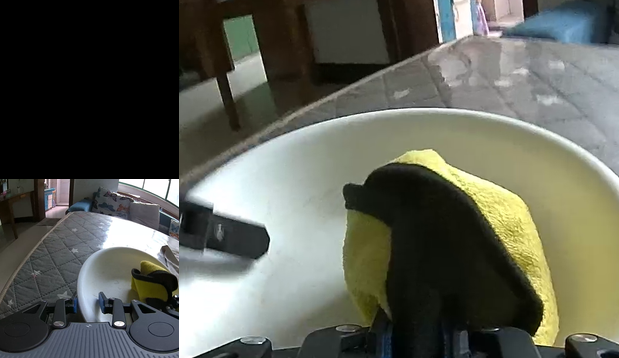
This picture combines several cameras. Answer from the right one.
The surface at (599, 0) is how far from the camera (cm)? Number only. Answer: 155.6
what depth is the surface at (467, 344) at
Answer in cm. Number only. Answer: 9.4
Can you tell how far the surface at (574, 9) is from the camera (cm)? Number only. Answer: 141.8
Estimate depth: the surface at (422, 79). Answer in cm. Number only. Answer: 49.5
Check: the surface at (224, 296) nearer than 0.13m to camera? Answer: No
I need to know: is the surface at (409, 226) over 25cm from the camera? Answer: No
